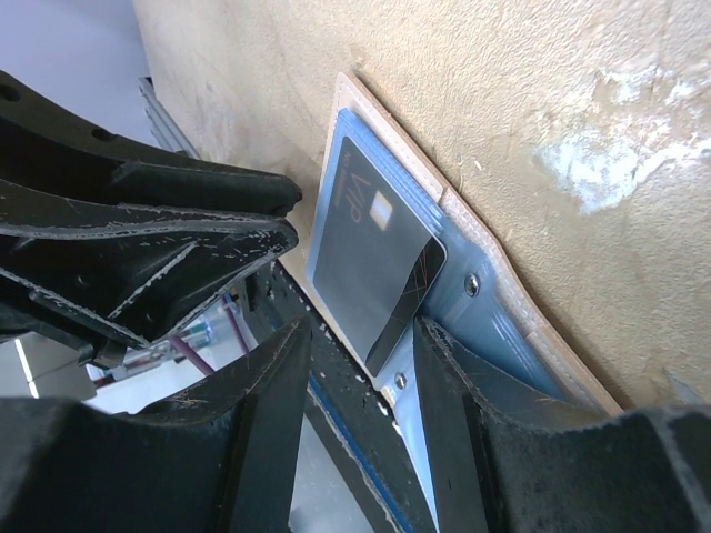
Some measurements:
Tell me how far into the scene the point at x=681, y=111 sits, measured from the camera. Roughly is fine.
7 cm.

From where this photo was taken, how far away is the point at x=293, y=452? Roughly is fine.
12 cm.

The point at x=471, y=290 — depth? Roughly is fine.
12 cm.

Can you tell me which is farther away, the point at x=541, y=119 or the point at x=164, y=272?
The point at x=164, y=272.

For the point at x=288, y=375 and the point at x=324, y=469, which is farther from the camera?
The point at x=324, y=469.

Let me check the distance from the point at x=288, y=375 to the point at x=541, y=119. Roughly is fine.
8 cm.

